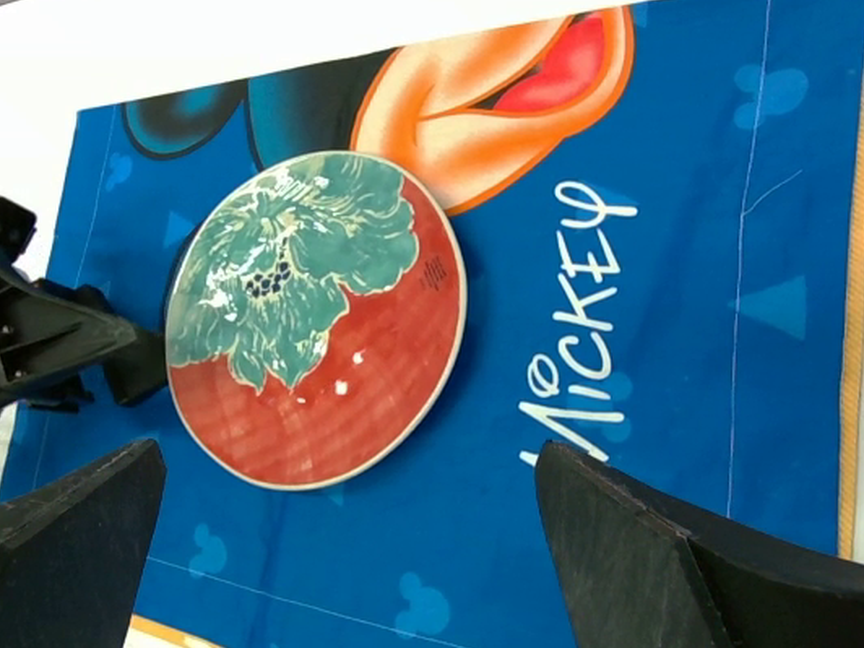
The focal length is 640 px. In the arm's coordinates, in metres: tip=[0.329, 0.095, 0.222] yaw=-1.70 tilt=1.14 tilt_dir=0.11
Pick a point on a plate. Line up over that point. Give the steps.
Plate: at (315, 309)
Spot straight below the gripper: (539, 485)
Offset right in the image ≈ -0.133 m
Offset up in the image ≈ 0.115 m
Image right, in the arm's axes = (cos(yaw), sin(yaw)) = (cos(-1.70), sin(-1.70)) = (-0.129, -0.992)
Image up, in the arm's axes = (-sin(yaw), cos(yaw)) = (0.992, -0.129)
Move = offset right × image right + offset up × image up = -0.133 × (-0.129, -0.992) + 0.115 × (0.992, -0.129) = (0.131, 0.117) m
Goal = tip + move = (0.329, 0.095) + (0.131, 0.117) = (0.460, 0.212) m
Distance to move = √(0.131² + 0.117²) = 0.176 m
Lined up before moving (within 0.02 m)? 0.176 ≥ 0.02, so no
